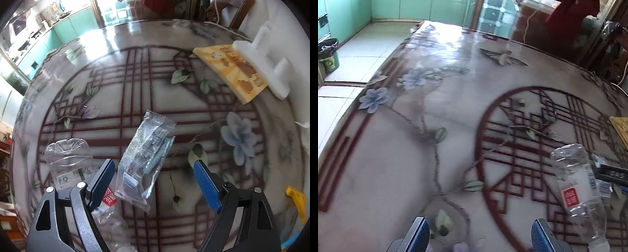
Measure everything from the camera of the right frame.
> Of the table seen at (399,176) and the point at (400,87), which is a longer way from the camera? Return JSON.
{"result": "point at (400,87)"}
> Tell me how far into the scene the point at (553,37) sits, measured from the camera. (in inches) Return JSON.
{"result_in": 38.4}
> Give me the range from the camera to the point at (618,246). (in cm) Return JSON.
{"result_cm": 23.4}
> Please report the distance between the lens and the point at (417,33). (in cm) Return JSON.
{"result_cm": 52.5}
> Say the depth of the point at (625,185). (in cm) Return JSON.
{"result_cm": 18.8}
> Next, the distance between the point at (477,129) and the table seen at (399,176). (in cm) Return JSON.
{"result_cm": 14.5}
